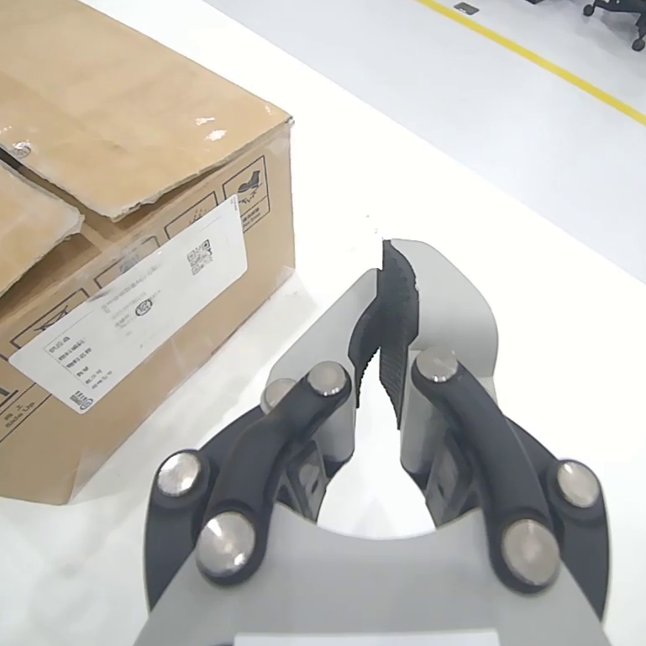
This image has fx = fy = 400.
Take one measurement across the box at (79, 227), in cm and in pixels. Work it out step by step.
Real size ~ 32.7 cm
Opposite edges: (79, 2), (79, 485)
Size in the image = 485 - 2 = 483 px
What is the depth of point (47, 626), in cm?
21.9
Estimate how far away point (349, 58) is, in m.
1.681
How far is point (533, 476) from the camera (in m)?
0.066
